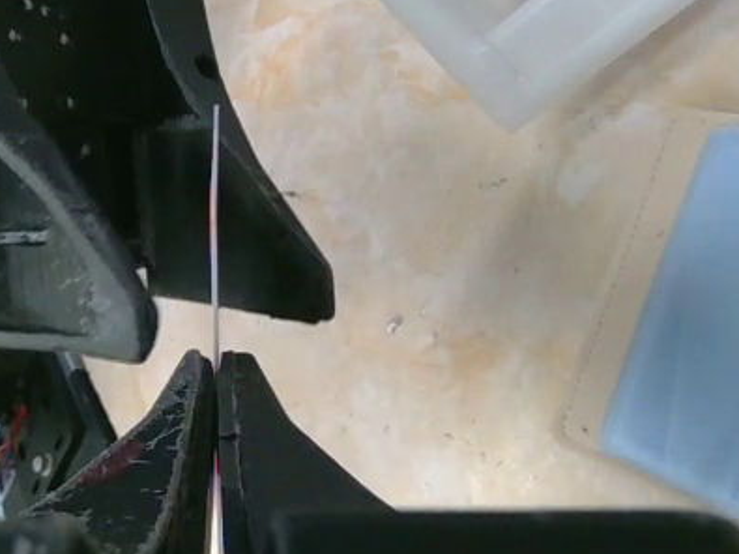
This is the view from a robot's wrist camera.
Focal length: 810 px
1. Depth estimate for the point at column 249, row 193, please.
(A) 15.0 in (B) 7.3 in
B
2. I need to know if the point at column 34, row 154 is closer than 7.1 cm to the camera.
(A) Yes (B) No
B
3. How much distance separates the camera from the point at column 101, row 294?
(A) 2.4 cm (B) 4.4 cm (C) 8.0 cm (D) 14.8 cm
D
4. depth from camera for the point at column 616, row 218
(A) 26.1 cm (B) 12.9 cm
A
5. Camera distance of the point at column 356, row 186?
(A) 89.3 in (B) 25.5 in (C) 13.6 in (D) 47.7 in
C
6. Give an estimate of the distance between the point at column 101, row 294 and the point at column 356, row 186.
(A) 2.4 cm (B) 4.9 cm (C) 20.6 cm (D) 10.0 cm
C
